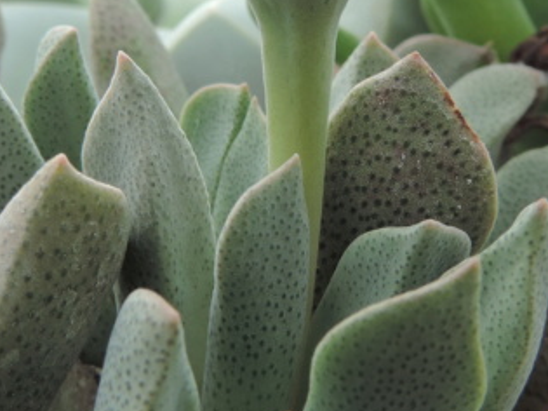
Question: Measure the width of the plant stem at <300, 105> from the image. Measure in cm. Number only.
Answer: 0.4

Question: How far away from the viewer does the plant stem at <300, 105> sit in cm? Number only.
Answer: 13.1

